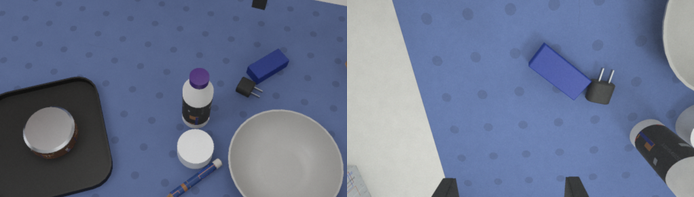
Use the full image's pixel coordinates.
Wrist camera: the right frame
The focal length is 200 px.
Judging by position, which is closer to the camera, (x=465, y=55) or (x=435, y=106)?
(x=465, y=55)

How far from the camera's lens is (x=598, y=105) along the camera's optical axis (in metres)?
0.275

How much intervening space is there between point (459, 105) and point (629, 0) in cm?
24.9

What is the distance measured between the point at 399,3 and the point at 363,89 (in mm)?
1117

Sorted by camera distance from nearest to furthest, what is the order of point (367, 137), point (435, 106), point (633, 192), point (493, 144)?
1. point (435, 106)
2. point (493, 144)
3. point (633, 192)
4. point (367, 137)

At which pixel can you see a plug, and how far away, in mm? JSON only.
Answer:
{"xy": [600, 89], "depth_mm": 246}

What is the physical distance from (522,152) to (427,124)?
100.9 cm

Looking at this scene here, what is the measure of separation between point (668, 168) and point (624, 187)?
13.4cm

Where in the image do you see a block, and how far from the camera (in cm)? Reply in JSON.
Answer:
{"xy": [558, 71], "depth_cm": 23.5}

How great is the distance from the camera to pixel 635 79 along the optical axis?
10.22 inches

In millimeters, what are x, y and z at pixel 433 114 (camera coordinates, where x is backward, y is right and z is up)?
(-290, -125, -22)

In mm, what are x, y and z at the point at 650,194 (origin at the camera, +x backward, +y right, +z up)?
(-329, 214, -159)

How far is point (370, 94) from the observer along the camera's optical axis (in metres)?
1.102

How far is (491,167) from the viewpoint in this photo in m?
0.321

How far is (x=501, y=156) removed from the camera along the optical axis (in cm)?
31.2

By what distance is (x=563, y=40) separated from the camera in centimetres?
24.5

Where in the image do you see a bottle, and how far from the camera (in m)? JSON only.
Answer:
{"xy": [666, 155], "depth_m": 0.220}

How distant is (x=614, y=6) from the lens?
0.230m

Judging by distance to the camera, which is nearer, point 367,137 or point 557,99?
point 557,99

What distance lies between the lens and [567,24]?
23.9cm
